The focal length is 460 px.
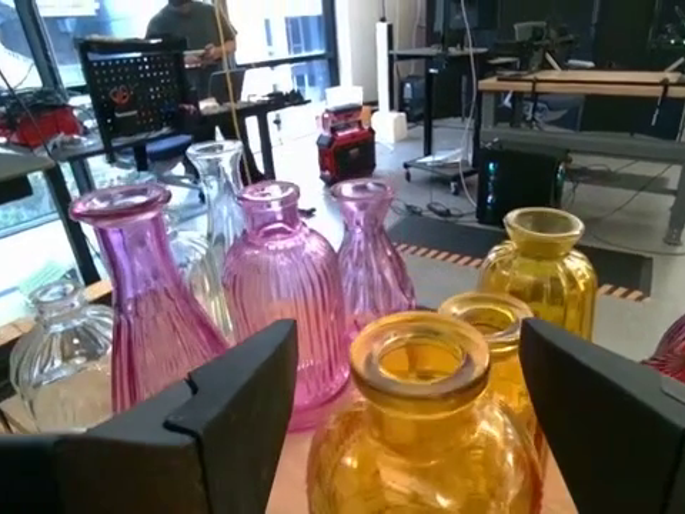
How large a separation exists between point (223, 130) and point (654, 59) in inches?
103.85

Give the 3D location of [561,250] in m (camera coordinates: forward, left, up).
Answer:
(0.198, -0.097, 0.003)

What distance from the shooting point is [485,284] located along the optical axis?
0.21 m

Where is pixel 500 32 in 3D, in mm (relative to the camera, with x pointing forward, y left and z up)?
(3146, -1098, 1565)

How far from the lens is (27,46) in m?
3.07

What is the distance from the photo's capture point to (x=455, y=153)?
136.81 inches

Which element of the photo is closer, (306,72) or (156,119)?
(156,119)

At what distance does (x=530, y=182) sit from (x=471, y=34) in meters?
1.26

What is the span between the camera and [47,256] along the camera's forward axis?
2889 mm

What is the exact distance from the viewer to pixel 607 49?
119.83 inches

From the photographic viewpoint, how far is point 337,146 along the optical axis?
3556mm

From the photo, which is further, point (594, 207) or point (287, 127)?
point (287, 127)

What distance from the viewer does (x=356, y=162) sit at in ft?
12.26

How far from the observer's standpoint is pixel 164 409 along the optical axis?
0.07m

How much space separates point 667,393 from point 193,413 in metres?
0.07

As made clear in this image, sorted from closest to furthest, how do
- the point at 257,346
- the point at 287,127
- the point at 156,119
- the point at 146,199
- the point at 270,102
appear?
the point at 257,346, the point at 146,199, the point at 156,119, the point at 270,102, the point at 287,127

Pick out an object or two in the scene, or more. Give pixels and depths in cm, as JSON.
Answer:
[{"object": "person", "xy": [193, 22], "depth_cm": 260.3}]

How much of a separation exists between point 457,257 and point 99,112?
1772 millimetres
